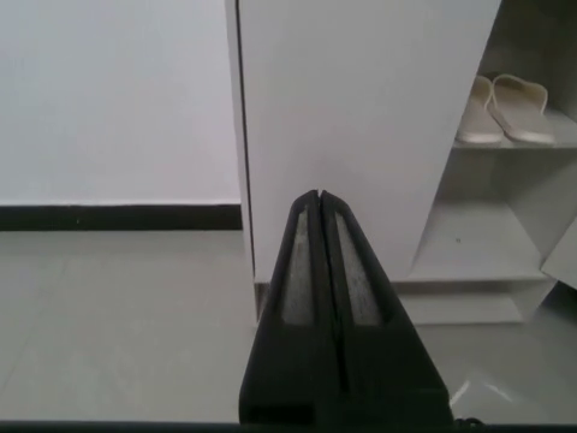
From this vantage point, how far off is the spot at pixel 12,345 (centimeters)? I'd say 62.1 cm.
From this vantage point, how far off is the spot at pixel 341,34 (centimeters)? I'd say 33.8 cm.
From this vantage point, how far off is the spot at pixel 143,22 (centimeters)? I'd say 55.6 cm.
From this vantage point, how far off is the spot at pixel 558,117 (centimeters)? I'd say 54.9 cm.
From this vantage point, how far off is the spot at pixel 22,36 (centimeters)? I'd say 56.4 cm.
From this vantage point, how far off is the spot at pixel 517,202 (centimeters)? I'd say 66.5 cm.
